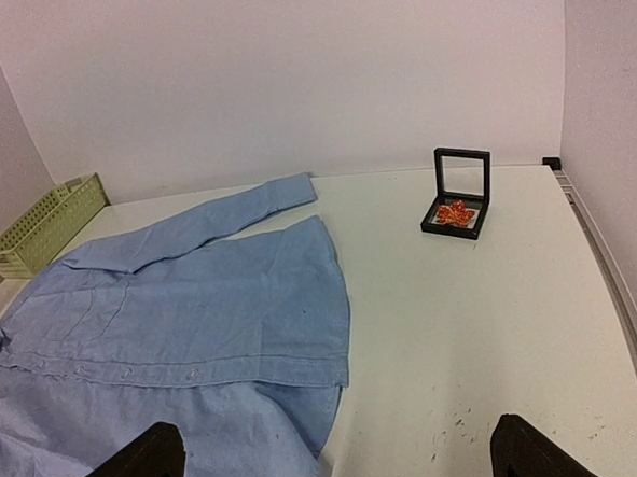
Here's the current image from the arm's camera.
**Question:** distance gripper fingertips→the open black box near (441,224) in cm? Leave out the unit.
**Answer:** 35.8

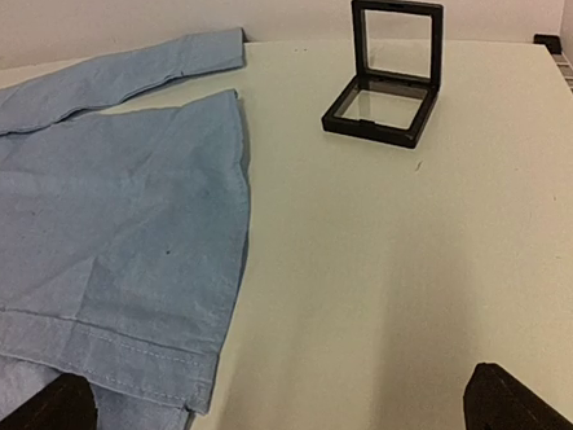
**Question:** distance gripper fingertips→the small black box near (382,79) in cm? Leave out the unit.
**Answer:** 29.7

